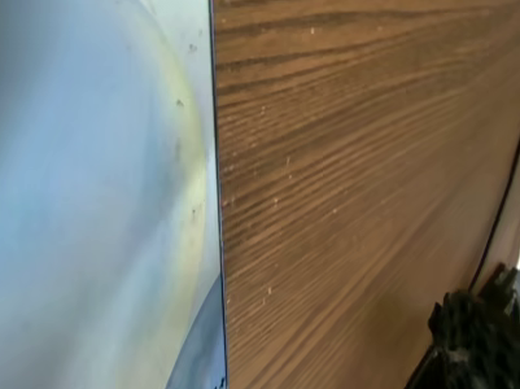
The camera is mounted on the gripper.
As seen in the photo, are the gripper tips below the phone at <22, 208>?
yes
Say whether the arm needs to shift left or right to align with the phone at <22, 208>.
left
